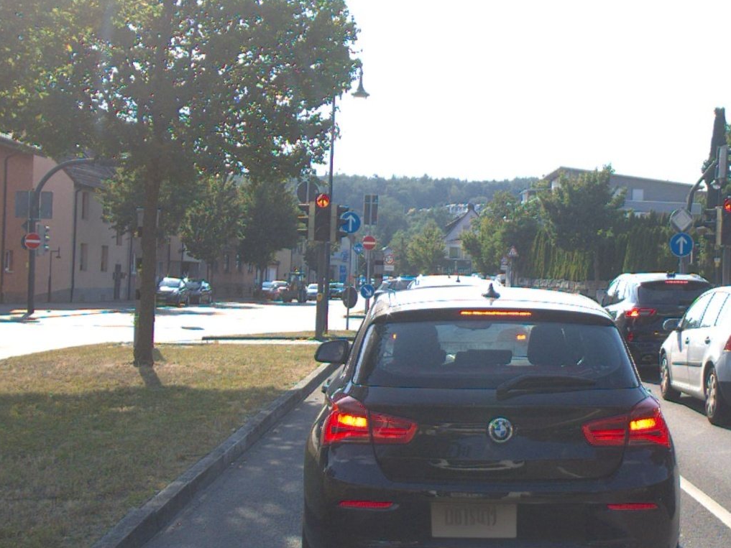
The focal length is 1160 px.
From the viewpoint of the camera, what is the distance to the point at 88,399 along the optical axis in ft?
43.8

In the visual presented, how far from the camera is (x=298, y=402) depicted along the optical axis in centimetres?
1406

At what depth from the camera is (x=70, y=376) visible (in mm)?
16115

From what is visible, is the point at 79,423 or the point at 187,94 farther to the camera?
the point at 187,94

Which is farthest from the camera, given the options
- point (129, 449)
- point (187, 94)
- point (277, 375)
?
point (277, 375)

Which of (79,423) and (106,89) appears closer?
(79,423)

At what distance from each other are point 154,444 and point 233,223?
68.7 meters

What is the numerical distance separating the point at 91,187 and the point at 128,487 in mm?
57723

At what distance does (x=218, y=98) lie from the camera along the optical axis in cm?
1540

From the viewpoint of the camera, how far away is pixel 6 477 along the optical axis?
7996mm

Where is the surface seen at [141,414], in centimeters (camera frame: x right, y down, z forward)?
(-226, 135, 1194)

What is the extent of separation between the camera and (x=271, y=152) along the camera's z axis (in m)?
17.3

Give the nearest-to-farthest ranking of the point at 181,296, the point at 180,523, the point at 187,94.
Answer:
the point at 180,523 → the point at 187,94 → the point at 181,296

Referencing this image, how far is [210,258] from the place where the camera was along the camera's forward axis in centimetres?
7845

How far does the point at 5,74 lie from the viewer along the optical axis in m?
6.69

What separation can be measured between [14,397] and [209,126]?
429cm

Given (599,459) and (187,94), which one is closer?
(599,459)

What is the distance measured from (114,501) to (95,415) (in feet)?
16.2

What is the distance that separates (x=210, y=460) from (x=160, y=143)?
944 cm

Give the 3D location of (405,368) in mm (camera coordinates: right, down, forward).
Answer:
(182, 401, 5188)

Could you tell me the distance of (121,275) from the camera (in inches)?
2762

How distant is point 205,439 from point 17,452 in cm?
149

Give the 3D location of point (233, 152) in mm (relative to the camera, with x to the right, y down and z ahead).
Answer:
(-1839, -1618, 16355)
